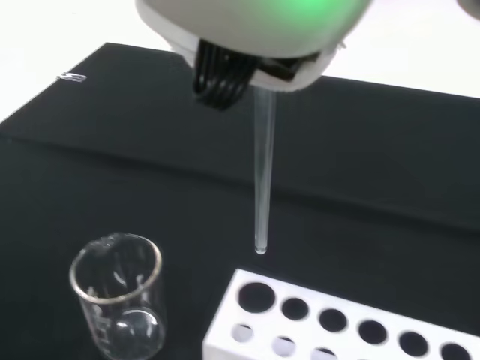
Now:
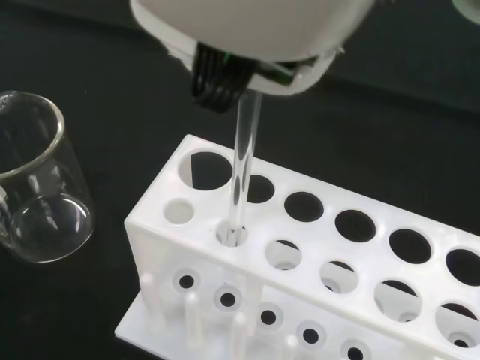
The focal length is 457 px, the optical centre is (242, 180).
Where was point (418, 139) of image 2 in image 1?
[409, 252]
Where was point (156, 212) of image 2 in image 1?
[226, 335]
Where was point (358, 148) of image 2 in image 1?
[363, 262]
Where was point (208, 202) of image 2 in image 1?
[262, 323]
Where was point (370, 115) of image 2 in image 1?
[369, 234]
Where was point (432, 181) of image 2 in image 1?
[426, 287]
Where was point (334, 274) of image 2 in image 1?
out of view
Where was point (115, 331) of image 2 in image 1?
out of view
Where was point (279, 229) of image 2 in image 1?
[317, 340]
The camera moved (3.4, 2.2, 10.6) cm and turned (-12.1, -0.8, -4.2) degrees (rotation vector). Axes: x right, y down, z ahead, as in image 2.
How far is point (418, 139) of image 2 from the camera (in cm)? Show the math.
Same point in image 1: (409, 252)
Lens distortion: small
With the camera's turn undone = (409, 252) rotated by (12.1, 0.8, 4.2) degrees = (412, 167)
Parallax in y = 167 - 139 = 28 px
Pixels from centre = 167 - 180 = -13 px
Depth = (focal length · move down - pixels from centre · move ahead) / parallax = (457 · 2.2 - (-13) · 10.6) / 28 = (1005.4 - (-137.8)) / 28 = 1143.2 / 28 = 40.8 cm
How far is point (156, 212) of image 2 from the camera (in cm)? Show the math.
Same point in image 1: (226, 335)
Lens distortion: small
With the camera's turn undone = (226, 335) rotated by (12.1, 0.8, 4.2) degrees = (226, 232)
Parallax in x = 226 - 156 = 70 px
Pixels from centre = 226 - 242 = -16 px
Depth = (focal length · move right - pixels from centre · move ahead) / parallax = (457 · 3.4 - (-16) · 10.6) / 70 = (1553.8 - (-169.6)) / 70 = 1723.4 / 70 = 24.6 cm
